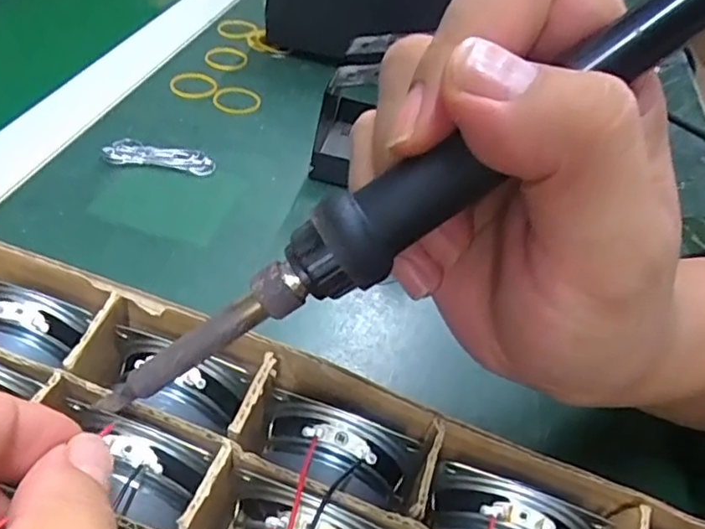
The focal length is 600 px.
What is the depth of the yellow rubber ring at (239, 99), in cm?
40.8
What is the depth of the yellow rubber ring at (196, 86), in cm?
41.4
